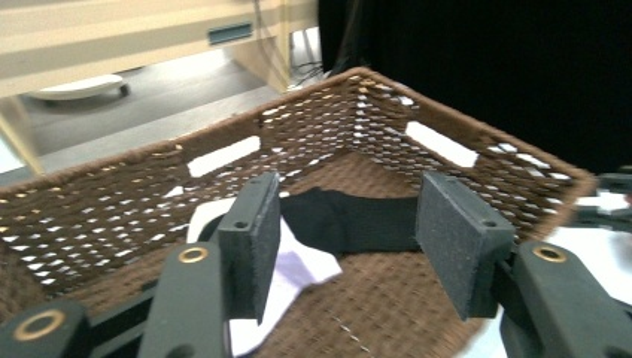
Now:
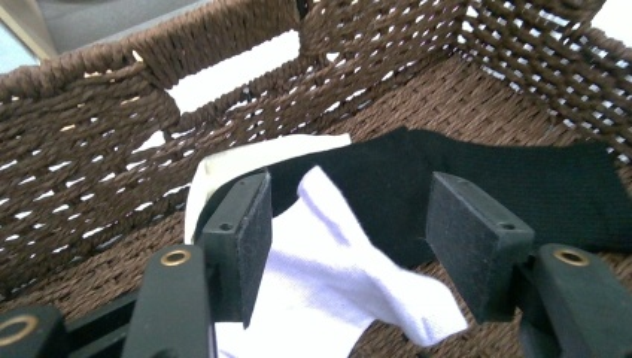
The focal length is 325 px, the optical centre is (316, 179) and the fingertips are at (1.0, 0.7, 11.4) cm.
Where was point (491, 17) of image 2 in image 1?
[369, 129]
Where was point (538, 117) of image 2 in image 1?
[402, 183]
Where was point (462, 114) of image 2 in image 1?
[358, 182]
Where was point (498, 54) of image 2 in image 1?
[376, 149]
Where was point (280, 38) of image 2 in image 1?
[248, 139]
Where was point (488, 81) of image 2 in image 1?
[374, 164]
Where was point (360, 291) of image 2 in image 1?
[290, 268]
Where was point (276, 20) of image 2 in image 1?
[246, 131]
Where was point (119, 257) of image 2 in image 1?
[142, 267]
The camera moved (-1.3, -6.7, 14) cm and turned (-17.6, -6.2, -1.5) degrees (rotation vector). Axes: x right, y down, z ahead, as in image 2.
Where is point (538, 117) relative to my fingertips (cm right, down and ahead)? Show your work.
Same point in image 1: (402, 183)
Lens distortion: small
Without the rotation = (402, 183) rotated by (17.6, 6.2, 1.5) degrees = (447, 81)
Disparity in x = 447 - 538 = -91 px
Pixels from centre = 447 - 316 = 131 px
Depth = (focal length * move right - pixels from centre * move ahead) / disparity = (325 * (-1.3) - 131 * 14) / (-91) = (-422.5 - 1834) / (-91) = -2256.5 / (-91) = 24.8 cm
Right of the camera ~ 17.2 cm
Down from the camera ~ -4.8 cm
Offset = (right, down, depth) - fingertips = (17.2, -4.8, 24.8) - (1.0, 0.7, 11.4) = (16.2, -5.5, 13.4) cm
Would the fingertips close on that exact spot? no
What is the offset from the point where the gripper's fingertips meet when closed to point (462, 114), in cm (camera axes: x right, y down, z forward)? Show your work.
Same point in image 1: (358, 182)
Lens distortion: small
Without the rotation = (358, 182) rotated by (17.6, 6.2, 1.5) degrees = (399, 80)
Disparity in x = 399 - 462 = -63 px
Pixels from centre = 399 - 316 = 83 px
Depth = (focal length * move right - pixels from centre * move ahead) / disparity = (325 * (-1.3) - 83 * 14) / (-63) = (-422.5 - 1162) / (-63) = -1584.5 / (-63) = 25.2 cm
Right of the camera = (x - centre x) * depth / focal length = (462 - 316) * 25.2 / 325 = 11.3 cm
Down from the camera = (y - centre y) * depth / focal length = (114 - 179) * 25.2 / 325 = -5.0 cm
Offset = (right, down, depth) - fingertips = (11.3, -5.0, 25.2) - (1.0, 0.7, 11.4) = (10.3, -5.7, 13.8) cm
Would the fingertips close on that exact spot? no
